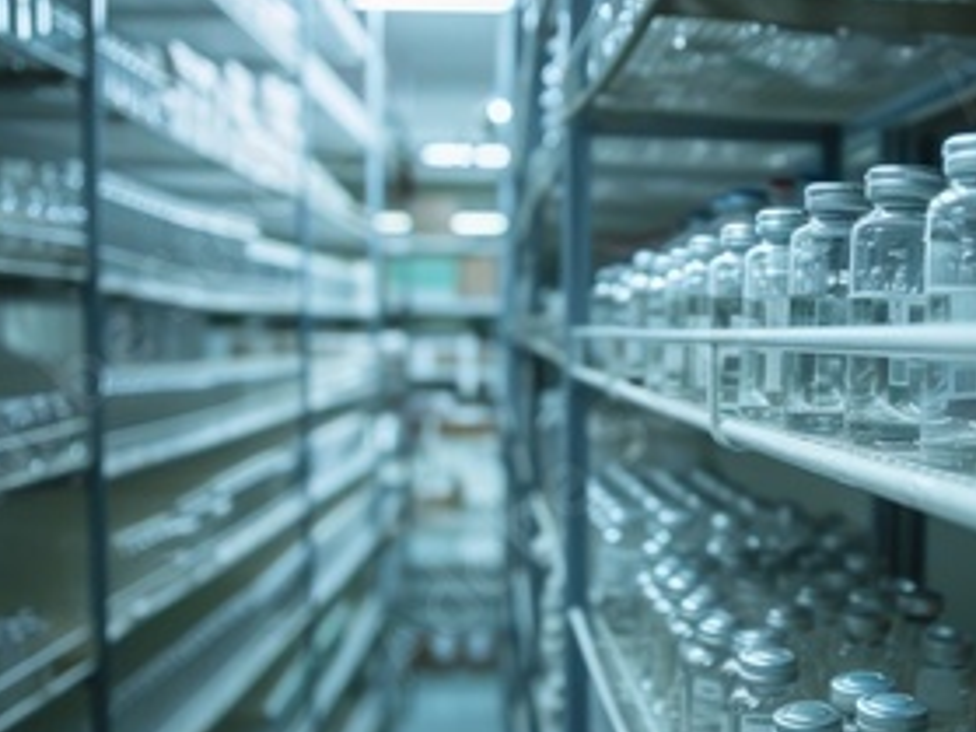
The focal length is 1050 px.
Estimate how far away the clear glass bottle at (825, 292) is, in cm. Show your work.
Endpoints: (831, 181), (804, 431)
True span ≈ 21.4 cm
Span in the image = √((831 - 804)² + (431 - 181)²) = 251 px
Depth = focal length × true span / span in the image = 1050 × 21.4 / 251 = 89.5 cm
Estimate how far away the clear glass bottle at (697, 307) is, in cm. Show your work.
Endpoints: (701, 234), (691, 398)
True span ≈ 19.0 cm
Span in the image = √((701 - 691)² + (398 - 234)²) = 164 px
Depth = focal length × true span / span in the image = 1050 × 19.0 / 164 = 121.6 cm
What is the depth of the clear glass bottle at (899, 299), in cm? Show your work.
Endpoints: (899, 164), (875, 446)
True span ≈ 21.8 cm
Span in the image = √((899 - 875)² + (446 - 164)²) = 283 px
Depth = focal length × true span / span in the image = 1050 × 21.8 / 283 = 80.9 cm
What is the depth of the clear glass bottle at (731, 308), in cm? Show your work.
Endpoints: (734, 220), (713, 422)
True span ≈ 21.1 cm
Span in the image = √((734 - 713)² + (422 - 220)²) = 203 px
Depth = focal length × true span / span in the image = 1050 × 21.1 / 203 = 109.1 cm
